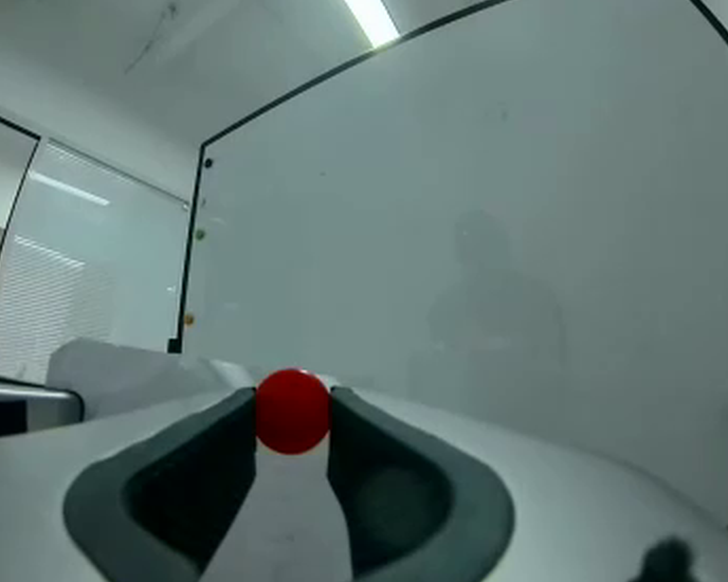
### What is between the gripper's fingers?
A red ball is between the gripper's fingers.

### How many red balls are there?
There is one red ball.

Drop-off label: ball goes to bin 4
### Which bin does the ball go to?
Bin 4

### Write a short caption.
A robot gripper holds a red ball in front of a large whiteboard.

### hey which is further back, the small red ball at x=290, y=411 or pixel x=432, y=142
pixel x=432, y=142

